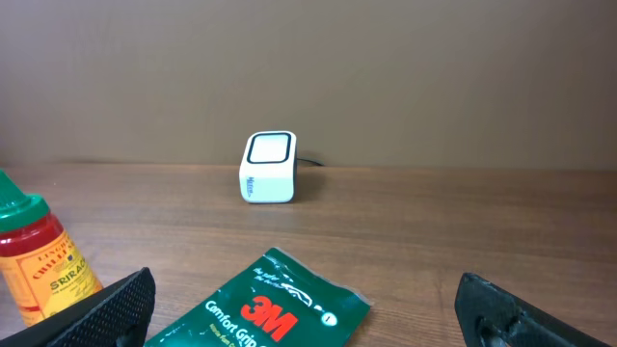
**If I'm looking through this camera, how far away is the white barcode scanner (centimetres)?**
52.2

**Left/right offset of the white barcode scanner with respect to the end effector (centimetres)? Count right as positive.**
-6.5

